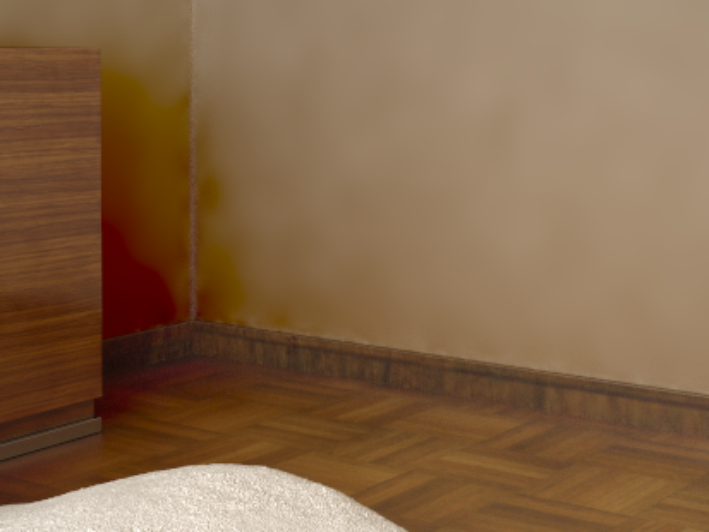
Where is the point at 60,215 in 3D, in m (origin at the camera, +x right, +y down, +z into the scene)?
(-0.66, -0.12, 3.43)

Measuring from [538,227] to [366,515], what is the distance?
2.40 m

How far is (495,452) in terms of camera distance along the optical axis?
11.3 ft

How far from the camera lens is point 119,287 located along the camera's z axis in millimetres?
4220

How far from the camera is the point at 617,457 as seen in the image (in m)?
3.39

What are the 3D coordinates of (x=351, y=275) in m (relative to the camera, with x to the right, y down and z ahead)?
(-0.01, 0.02, 4.12)

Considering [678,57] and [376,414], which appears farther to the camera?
[376,414]

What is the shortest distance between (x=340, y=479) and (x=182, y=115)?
1.49 meters

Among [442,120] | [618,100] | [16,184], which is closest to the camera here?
[16,184]

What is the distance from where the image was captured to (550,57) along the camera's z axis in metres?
3.67

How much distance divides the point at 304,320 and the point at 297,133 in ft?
1.69

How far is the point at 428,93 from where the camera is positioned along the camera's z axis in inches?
153

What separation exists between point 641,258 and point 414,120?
0.72m

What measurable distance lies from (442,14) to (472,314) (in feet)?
2.53

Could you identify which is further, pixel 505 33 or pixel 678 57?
pixel 505 33

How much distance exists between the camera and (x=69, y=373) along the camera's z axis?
3501 millimetres

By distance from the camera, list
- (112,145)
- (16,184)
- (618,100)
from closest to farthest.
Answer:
(16,184) → (618,100) → (112,145)

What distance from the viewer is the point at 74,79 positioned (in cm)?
342

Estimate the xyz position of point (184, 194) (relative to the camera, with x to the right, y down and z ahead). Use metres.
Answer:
(-0.49, -0.21, 4.39)

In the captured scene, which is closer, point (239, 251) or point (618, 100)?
point (618, 100)

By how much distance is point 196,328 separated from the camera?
447cm

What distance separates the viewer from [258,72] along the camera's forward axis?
13.9 feet

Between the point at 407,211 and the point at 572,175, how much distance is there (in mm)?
500
